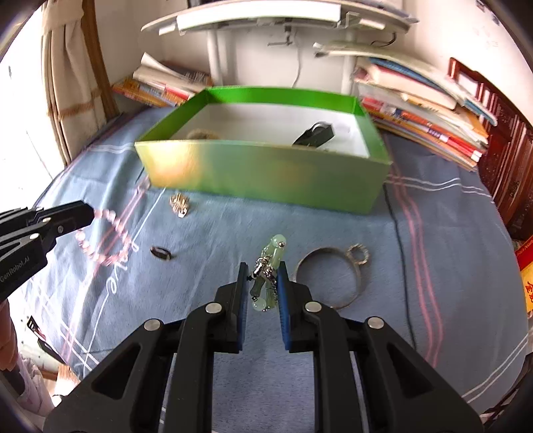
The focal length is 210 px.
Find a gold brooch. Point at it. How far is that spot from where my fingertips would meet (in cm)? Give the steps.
Where the fingertips would meet: at (265, 273), depth: about 12.9 cm
Gold brooch: at (180, 204), depth: about 21.6 cm
Ahead = object depth - fingertip depth = 21.6 - 12.9 = 8.7 cm
Right of the fingertips: about -9.4 cm
Down from the fingertips: about -5.0 cm
Total distance = sqrt(ahead^2 + right^2 + down^2) = sqrt(8.7^2 + (-9.4)^2 + (-5.0)^2) = 13.7 cm
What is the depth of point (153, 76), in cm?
36.1
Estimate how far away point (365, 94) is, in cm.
27.5
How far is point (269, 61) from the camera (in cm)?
45.5
